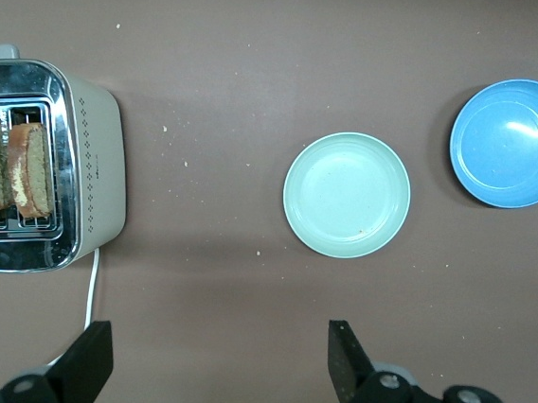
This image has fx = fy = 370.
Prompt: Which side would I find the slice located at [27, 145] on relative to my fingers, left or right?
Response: Left.

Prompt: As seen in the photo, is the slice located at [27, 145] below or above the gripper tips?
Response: Above.

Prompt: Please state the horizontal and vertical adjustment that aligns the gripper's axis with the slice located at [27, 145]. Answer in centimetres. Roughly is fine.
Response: 21 centimetres left and 9 centimetres up.

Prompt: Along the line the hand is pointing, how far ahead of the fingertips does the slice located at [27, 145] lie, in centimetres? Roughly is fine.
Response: 22 centimetres.

